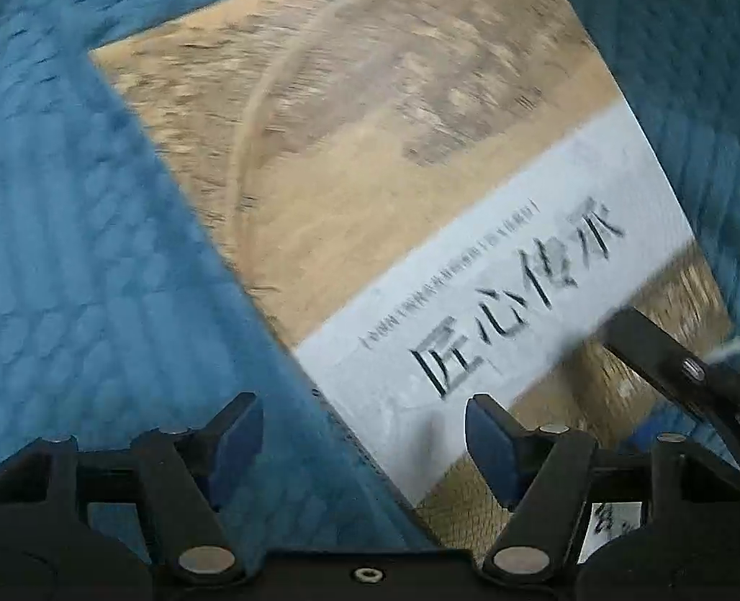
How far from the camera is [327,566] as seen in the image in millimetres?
63

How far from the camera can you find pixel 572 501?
7.5cm

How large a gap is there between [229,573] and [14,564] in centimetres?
2.9

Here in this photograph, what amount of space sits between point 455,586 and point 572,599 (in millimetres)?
14

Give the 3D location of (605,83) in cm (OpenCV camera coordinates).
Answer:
(11.4, -10.3, 22.7)

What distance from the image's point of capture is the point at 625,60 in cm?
21.3

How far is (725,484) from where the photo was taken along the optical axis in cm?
7.6

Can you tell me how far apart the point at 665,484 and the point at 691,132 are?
0.218 meters

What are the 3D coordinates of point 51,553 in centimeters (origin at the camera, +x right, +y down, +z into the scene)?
(-4.1, 3.3, 5.6)

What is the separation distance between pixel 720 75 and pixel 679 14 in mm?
37

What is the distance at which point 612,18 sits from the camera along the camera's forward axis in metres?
0.199

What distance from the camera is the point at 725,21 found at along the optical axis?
0.581ft

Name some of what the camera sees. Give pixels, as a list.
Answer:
- book (370, 167)

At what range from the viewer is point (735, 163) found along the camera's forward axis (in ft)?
0.745

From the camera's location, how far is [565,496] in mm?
77
